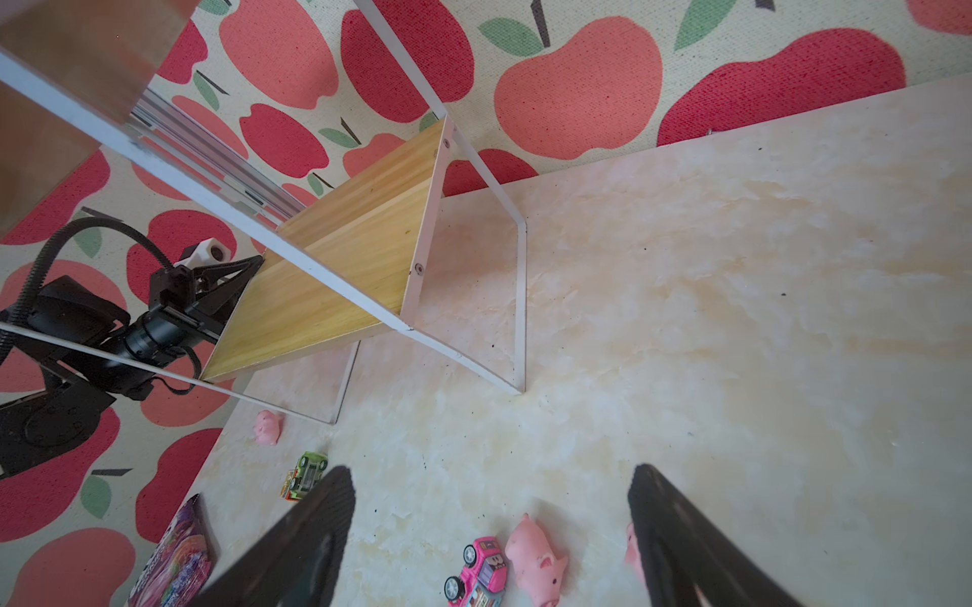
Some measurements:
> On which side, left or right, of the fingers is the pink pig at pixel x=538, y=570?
Right.
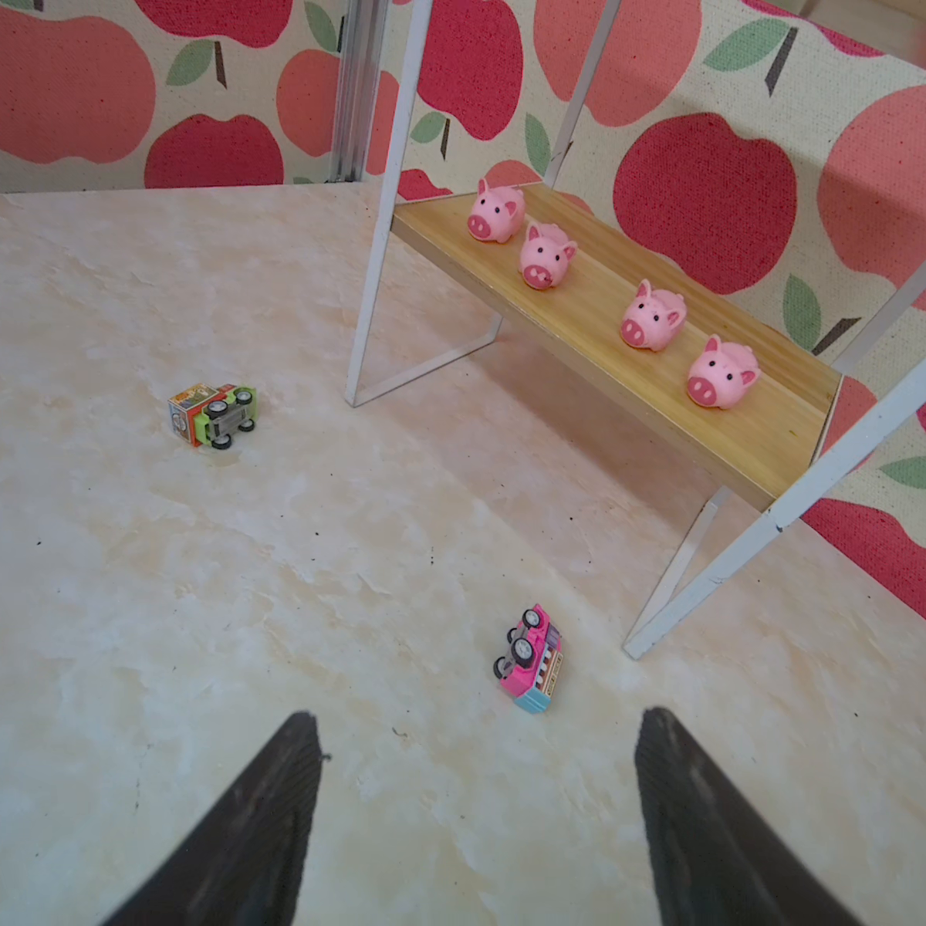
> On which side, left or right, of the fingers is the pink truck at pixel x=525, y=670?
Right.
